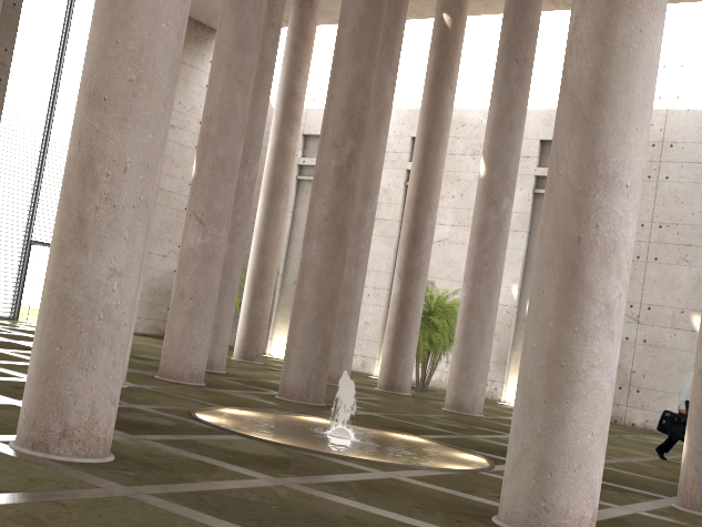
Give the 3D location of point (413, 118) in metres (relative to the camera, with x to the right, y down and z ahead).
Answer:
(1.89, -4.45, 30.21)

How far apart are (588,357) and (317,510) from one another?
101 inches

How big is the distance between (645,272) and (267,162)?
10250 mm

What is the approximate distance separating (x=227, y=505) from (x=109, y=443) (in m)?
1.52

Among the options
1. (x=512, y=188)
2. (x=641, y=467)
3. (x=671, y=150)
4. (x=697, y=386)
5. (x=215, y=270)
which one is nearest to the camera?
(x=697, y=386)

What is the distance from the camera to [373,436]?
1348 centimetres

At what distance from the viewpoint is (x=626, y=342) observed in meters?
25.8

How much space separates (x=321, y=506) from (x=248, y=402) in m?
7.56

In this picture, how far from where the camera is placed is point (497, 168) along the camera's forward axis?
820 inches

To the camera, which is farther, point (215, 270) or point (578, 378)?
point (215, 270)

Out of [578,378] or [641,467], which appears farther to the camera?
[641,467]

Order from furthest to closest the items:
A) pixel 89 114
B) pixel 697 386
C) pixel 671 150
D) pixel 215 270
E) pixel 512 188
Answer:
1. pixel 671 150
2. pixel 512 188
3. pixel 215 270
4. pixel 697 386
5. pixel 89 114

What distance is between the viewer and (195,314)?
16.7m

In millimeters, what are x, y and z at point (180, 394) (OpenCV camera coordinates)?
(-2563, 1962, 14657)

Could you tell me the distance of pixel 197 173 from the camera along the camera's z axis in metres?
16.9

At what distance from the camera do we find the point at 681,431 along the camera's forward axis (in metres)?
17.5

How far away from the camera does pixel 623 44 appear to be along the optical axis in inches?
331

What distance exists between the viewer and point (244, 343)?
85.8 ft

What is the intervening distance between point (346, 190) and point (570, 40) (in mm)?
8462

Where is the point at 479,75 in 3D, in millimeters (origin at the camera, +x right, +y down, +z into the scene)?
(3768, -5522, 29166)

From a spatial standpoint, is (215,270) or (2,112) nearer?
(215,270)

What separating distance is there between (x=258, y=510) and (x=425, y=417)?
36.0ft

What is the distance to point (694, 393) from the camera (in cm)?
1160
